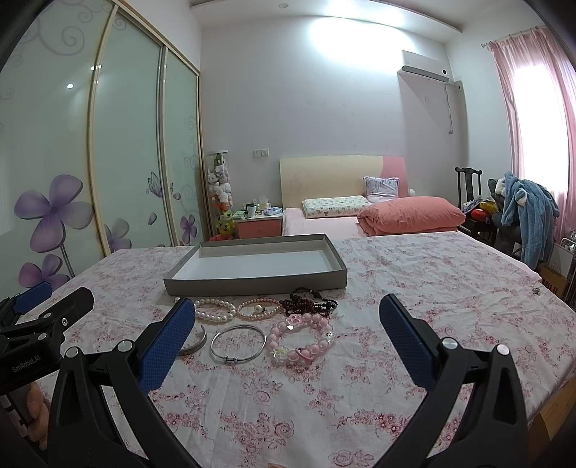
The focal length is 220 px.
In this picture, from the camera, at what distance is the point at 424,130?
222.9cm

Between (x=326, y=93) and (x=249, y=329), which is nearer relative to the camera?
(x=249, y=329)

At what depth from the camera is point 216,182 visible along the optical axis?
2232 millimetres

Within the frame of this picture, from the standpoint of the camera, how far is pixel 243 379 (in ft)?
0.648

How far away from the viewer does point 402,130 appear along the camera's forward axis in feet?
7.362

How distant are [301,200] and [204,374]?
2.286 metres

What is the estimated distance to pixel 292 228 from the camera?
70.37 inches

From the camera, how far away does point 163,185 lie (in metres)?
1.561

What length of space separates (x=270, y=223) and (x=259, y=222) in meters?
0.112

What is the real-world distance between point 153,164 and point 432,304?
180.3 cm

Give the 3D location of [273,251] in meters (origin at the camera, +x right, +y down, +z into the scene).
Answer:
(-0.035, 0.043, 0.545)

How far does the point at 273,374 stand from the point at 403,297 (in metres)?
0.235

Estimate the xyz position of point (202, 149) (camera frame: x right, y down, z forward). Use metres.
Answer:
(-0.980, -0.978, 2.310)

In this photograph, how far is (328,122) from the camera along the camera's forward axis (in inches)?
88.49

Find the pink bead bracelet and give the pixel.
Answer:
[302,336]

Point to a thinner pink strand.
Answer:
(257, 309)

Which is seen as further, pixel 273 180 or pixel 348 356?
pixel 273 180

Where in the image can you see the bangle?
(238, 342)

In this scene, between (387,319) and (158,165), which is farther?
(158,165)

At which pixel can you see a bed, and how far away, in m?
(327, 226), 1.758 m

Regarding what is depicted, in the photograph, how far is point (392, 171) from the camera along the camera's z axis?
2315 millimetres
